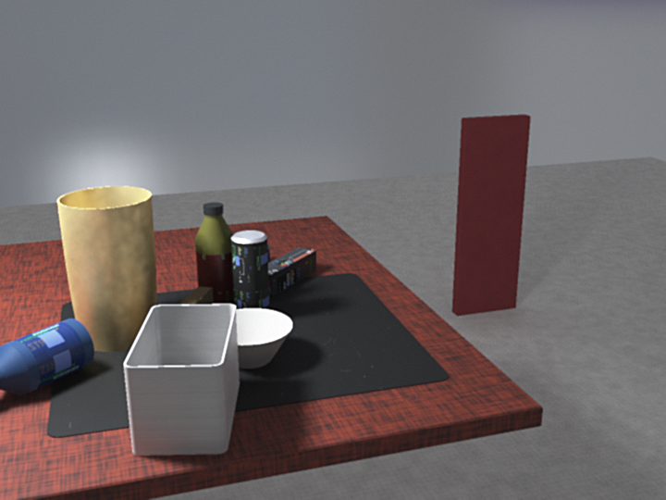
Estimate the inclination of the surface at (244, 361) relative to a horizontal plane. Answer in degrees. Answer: 58
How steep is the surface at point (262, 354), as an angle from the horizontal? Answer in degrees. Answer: 58
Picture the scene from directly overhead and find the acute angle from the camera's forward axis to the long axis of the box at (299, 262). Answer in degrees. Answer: 30
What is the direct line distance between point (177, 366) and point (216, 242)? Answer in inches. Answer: 15
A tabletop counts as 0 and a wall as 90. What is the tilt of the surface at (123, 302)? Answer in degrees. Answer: 87
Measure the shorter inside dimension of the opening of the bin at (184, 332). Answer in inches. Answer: 4
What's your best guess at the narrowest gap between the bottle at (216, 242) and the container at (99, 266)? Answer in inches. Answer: 3
